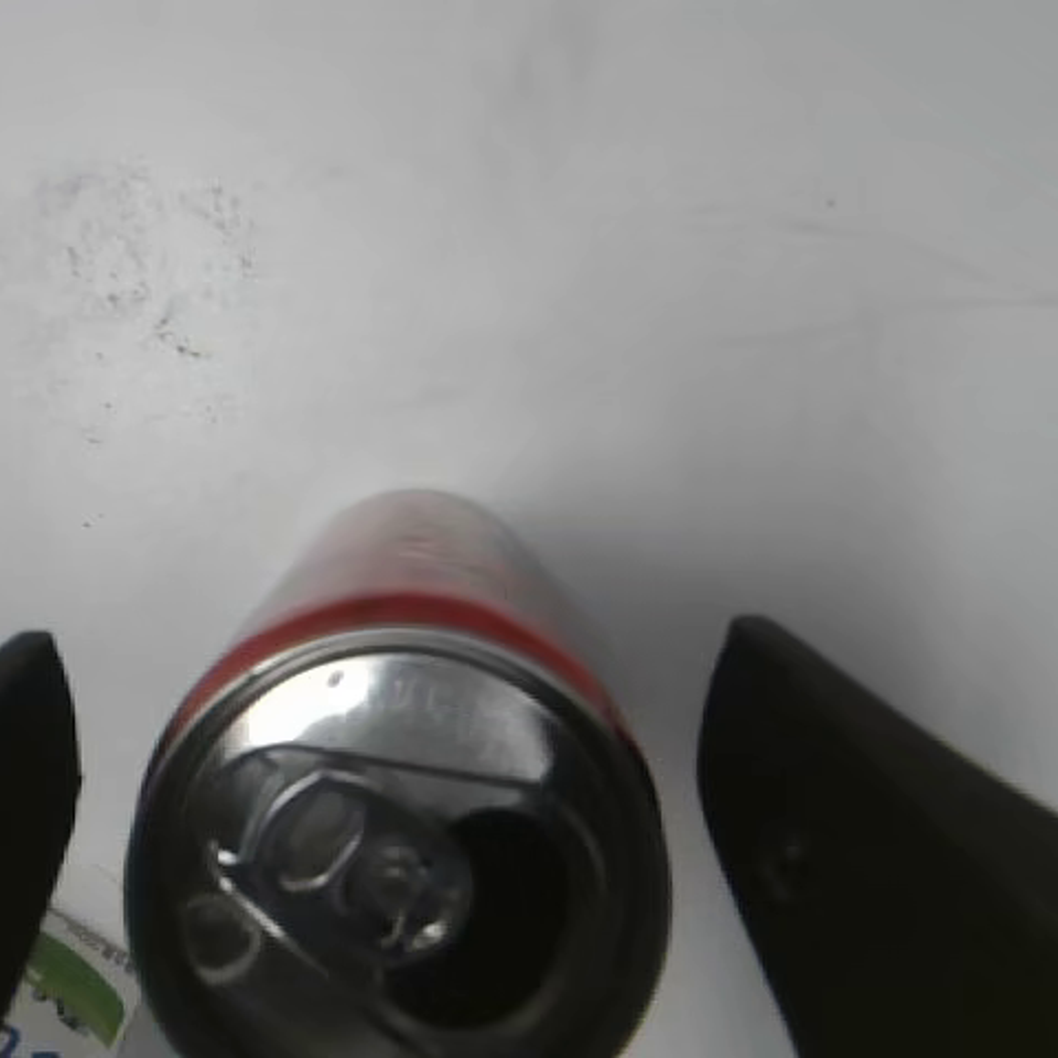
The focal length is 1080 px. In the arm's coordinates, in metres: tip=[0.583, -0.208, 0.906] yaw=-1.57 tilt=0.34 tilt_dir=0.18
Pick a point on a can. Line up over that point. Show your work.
Can: at (395, 843)
Spot straight below the gripper: (393, 716)
Gap right in the image ≈ 0.001 m
Gap up in the image ≈ -0.008 m
Image right, in the arm's axes = (cos(yaw), sin(yaw)) = (cos(-1.57), sin(-1.57)) = (0.001, -1.000)
Image up, in the arm's axes = (-sin(yaw), cos(yaw)) = (1.000, 0.001)
Move = gap right × image right + gap up × image up = 0.001 × (0.001, -1.000) + (-0.008) × (1.000, 0.001) = (-0.008, -0.001) m
Goal = tip + move = (0.583, -0.208) + (-0.008, -0.001) = (0.575, -0.209) m
Length of the move = √((-0.008)² + (-0.001)²) = 0.008 m
Already lined up (within 0.02 m)? 0.008 < 0.02, so yes
